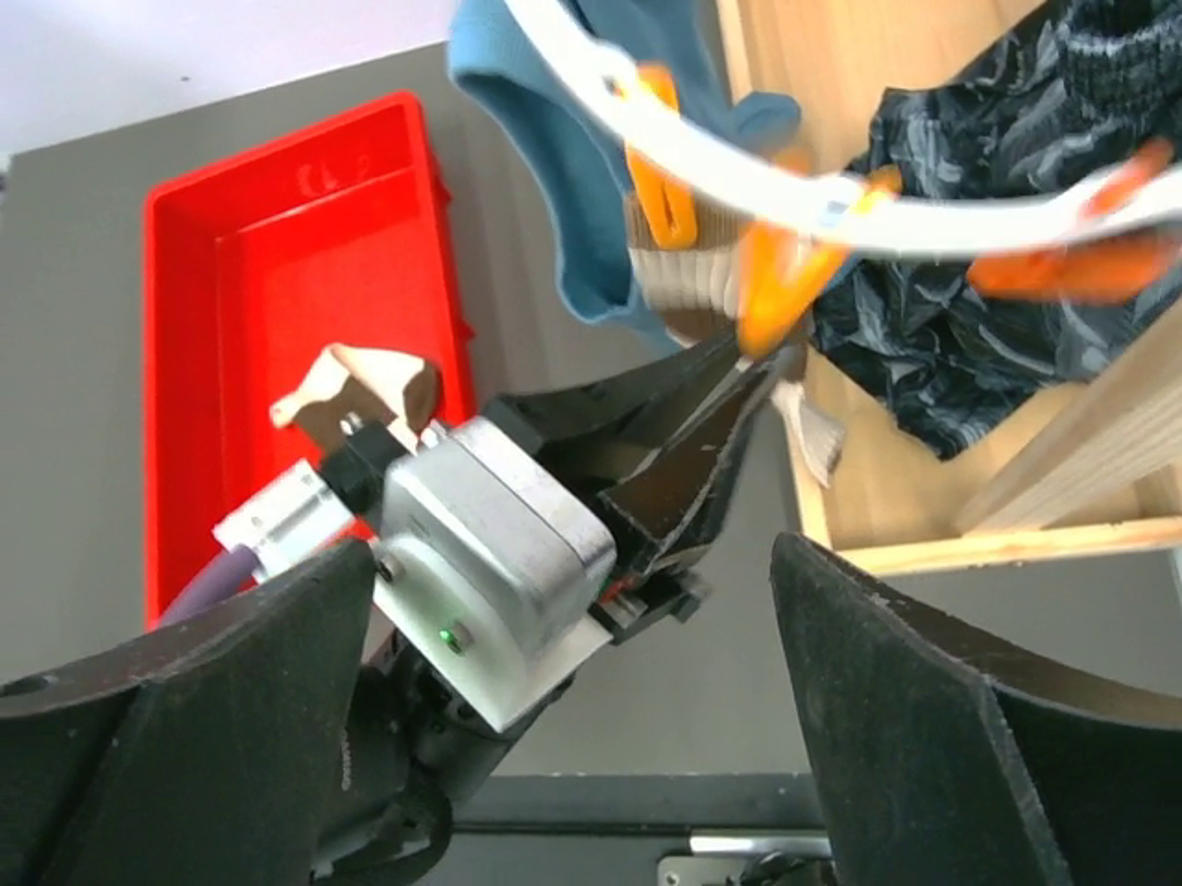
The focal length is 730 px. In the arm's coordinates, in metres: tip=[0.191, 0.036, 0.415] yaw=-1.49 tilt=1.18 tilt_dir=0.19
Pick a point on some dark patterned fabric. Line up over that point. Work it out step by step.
Dark patterned fabric: at (1020, 109)
Spot straight below the gripper: (572, 547)
Error right in the picture ≈ 0.190 m
Error up in the picture ≈ 0.269 m
Picture right, in the arm's axes = (cos(yaw), sin(yaw)) = (cos(-1.49), sin(-1.49)) = (0.081, -0.997)
Picture up, in the arm's axes = (-sin(yaw), cos(yaw)) = (0.997, 0.081)
Move = error right * picture right + error up * picture up = 0.190 * (0.081, -0.997) + 0.269 * (0.997, 0.081) = (0.284, -0.168) m
Target = tip + move = (0.191, 0.036) + (0.284, -0.168) = (0.475, -0.132) m
Length of the move = sqrt(0.284^2 + (-0.168)^2) = 0.330 m
Lined up already (within 0.02 m)? 0.330 >= 0.02, so no
